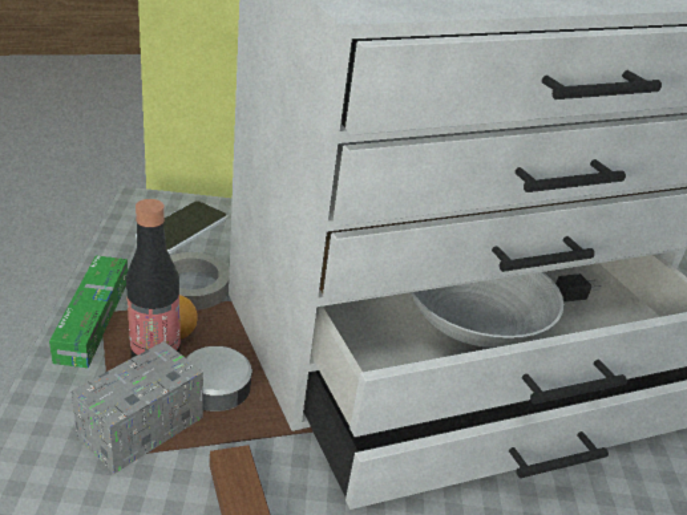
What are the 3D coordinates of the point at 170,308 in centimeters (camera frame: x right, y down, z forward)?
(-19.7, 5.8, 83.9)

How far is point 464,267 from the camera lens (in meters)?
0.79

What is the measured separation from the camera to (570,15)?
0.69m

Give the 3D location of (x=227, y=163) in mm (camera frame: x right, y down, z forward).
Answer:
(-230, -186, 1490)

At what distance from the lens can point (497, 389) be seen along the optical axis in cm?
76.7

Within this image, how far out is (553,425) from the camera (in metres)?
0.81

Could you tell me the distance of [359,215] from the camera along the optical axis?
0.70 meters

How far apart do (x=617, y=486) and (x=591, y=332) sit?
0.659 feet

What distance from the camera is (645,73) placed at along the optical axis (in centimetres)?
73.9

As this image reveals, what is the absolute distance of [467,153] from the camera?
0.71 metres

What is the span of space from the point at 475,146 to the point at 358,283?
6.65 inches

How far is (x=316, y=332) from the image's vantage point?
0.79m

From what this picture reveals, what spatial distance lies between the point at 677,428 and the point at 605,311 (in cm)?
15.9

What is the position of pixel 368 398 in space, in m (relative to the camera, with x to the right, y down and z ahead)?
(0.023, 0.132, 0.697)

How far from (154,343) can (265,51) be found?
34.8 centimetres

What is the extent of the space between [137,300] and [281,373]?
18.6 centimetres

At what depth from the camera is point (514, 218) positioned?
78.1 centimetres

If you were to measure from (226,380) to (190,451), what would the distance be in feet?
0.31
